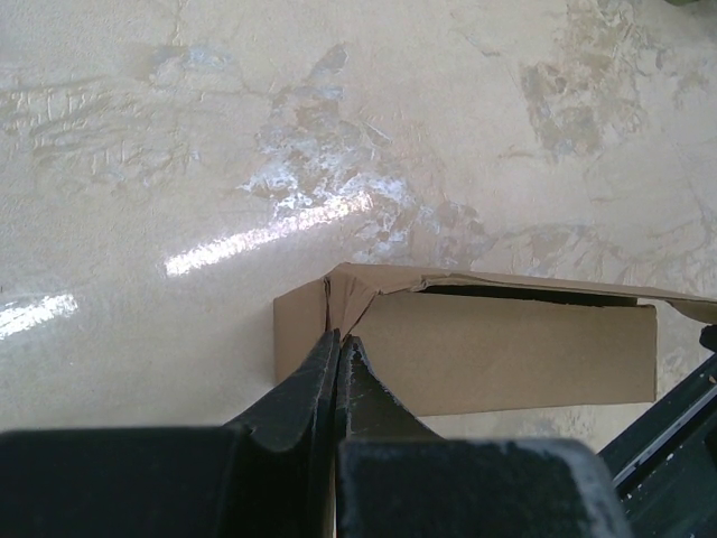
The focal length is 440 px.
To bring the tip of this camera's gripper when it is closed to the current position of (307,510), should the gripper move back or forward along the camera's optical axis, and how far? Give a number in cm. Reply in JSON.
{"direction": "back", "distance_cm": 8.9}

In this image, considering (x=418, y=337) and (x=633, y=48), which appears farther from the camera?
(x=633, y=48)

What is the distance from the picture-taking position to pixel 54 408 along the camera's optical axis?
0.200m

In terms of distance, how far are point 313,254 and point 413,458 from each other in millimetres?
229

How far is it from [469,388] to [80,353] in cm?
18.2

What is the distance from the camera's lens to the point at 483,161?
31.4 cm

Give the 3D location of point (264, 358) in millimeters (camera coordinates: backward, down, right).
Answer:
(-240, 47, -55)

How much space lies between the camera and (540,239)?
1.076 ft

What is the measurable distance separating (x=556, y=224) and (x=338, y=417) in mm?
303

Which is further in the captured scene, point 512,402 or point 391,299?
point 512,402

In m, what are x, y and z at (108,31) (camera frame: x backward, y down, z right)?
(-0.226, -0.126, -0.135)

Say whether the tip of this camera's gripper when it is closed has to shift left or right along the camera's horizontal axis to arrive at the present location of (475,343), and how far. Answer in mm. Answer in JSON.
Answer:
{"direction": "right", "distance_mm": 54}

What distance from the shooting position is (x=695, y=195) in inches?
16.19

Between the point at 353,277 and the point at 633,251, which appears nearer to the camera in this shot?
the point at 353,277

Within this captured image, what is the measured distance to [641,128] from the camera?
15.36 inches

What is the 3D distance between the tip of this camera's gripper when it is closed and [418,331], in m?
0.036

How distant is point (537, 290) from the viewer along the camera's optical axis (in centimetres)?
19.3

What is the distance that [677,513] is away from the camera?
1.140ft

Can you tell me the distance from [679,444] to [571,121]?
0.284 m

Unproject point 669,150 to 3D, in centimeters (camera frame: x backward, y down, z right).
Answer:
(-40.3, -11.4, 28.3)

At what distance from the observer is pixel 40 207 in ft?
0.677

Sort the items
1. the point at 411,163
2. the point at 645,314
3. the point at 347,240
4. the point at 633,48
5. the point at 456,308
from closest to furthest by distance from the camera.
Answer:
the point at 456,308 < the point at 645,314 < the point at 347,240 < the point at 411,163 < the point at 633,48

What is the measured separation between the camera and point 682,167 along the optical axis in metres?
0.409

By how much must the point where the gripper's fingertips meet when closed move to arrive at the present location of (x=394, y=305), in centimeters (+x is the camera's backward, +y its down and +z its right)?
(-1.8, -1.2, 1.9)

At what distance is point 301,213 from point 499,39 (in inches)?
8.46

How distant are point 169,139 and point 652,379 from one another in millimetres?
282

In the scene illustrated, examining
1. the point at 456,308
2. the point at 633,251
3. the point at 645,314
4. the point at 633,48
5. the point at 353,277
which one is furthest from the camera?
the point at 633,48
